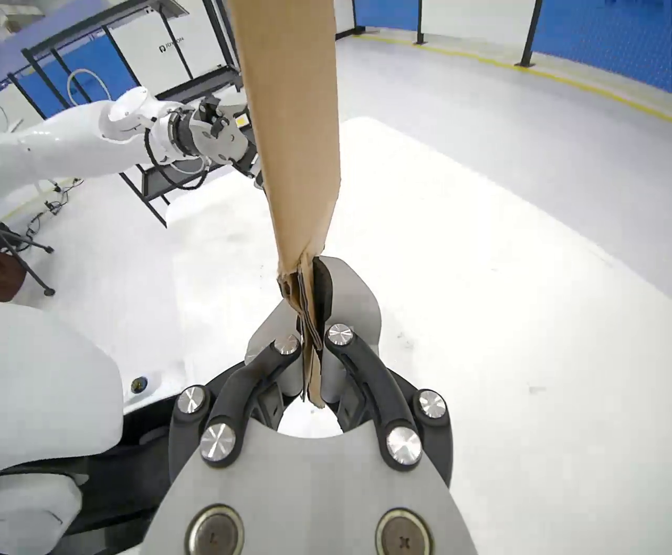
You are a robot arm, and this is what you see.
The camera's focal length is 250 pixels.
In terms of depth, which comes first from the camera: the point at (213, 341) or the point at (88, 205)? the point at (213, 341)
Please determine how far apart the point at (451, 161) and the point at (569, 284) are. approximately 31.2 cm
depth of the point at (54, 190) approximately 231.5 cm
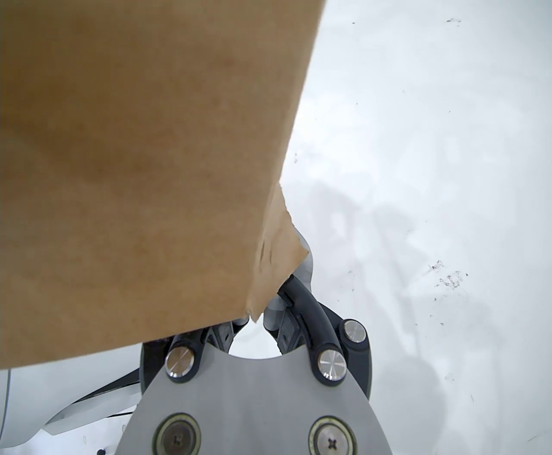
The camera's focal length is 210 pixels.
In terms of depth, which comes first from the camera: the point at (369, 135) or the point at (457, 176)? the point at (457, 176)
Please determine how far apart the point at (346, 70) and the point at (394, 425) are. approximately 36.2 cm
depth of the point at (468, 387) approximately 13.2 cm
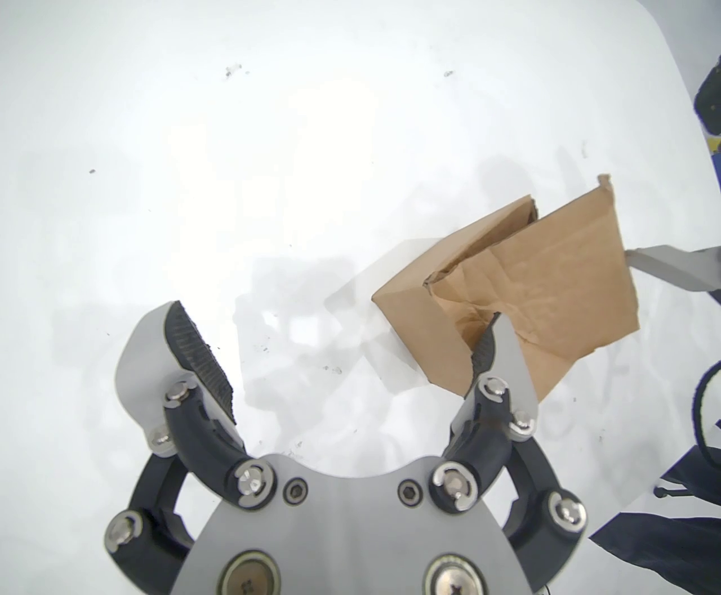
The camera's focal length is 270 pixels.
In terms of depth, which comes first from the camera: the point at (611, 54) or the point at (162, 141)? the point at (162, 141)
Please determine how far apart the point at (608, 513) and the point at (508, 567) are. approximately 34.5 cm
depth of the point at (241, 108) approximately 17.9 cm
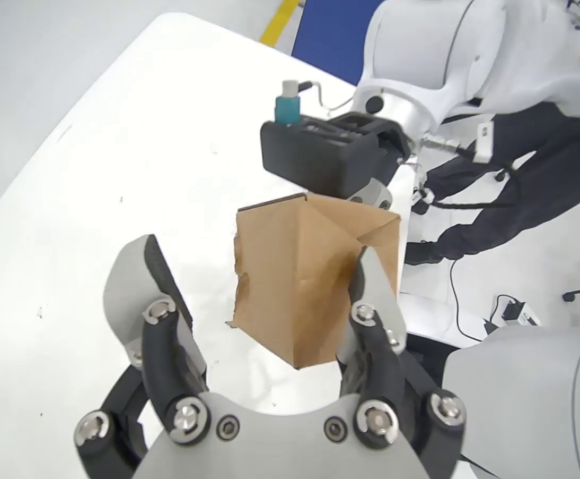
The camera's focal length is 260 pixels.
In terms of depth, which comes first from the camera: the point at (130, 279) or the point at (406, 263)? the point at (130, 279)
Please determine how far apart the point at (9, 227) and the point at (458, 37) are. approximately 52.1 cm
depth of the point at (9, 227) approximately 29.6 cm
